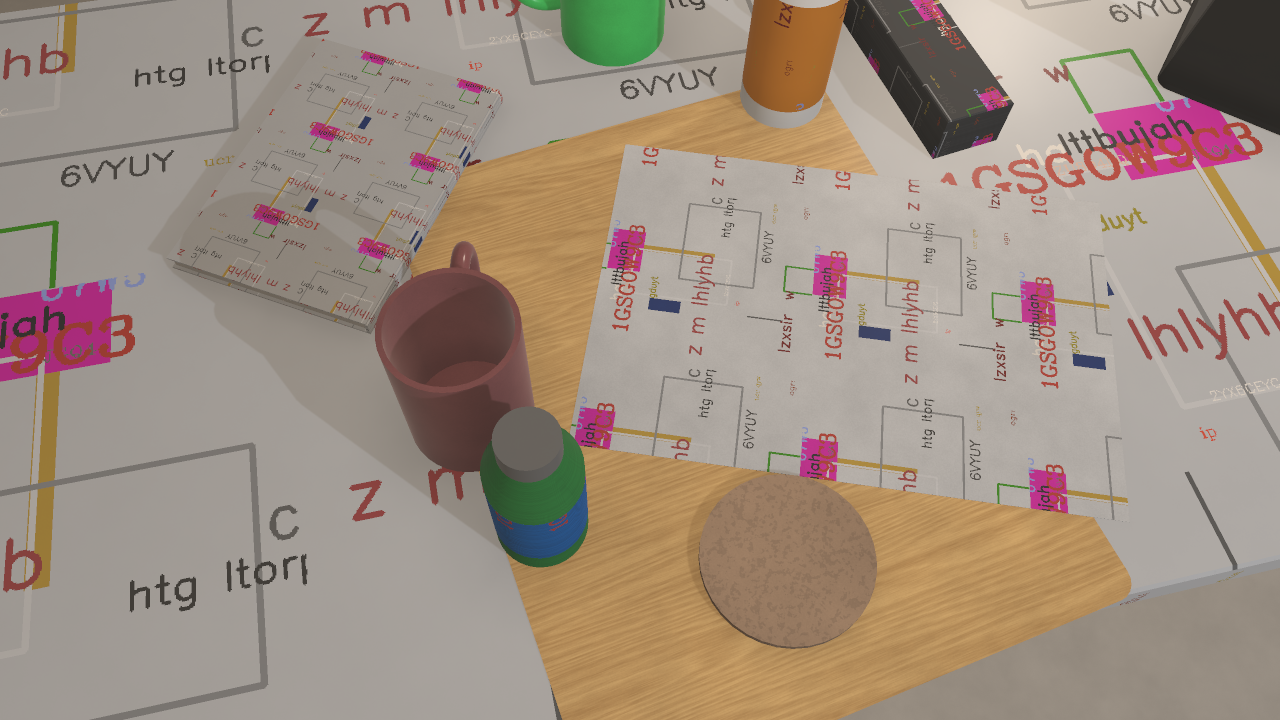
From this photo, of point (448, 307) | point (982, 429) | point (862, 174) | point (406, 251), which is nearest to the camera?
point (448, 307)

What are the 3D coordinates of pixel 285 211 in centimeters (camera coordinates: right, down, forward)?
(-21.0, -8.8, 60.6)

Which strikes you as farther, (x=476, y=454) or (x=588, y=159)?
(x=588, y=159)

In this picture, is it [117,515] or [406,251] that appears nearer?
[117,515]

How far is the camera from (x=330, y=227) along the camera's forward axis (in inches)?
23.65

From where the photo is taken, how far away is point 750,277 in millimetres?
602

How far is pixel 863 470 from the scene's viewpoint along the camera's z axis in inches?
21.41

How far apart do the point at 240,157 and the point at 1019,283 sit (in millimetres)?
475

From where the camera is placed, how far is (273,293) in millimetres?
578

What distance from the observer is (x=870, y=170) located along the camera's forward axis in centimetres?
64.3

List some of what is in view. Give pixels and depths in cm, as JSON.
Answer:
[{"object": "bottle", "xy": [535, 487], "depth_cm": 44.2}]

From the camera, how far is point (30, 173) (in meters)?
0.628

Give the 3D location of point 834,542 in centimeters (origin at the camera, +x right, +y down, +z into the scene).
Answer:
(9.9, 9.3, 52.0)

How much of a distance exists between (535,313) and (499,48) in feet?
0.693

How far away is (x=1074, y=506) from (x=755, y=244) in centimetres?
22.9

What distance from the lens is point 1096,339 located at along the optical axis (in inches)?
23.09

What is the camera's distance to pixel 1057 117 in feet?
2.192

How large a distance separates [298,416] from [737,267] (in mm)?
262
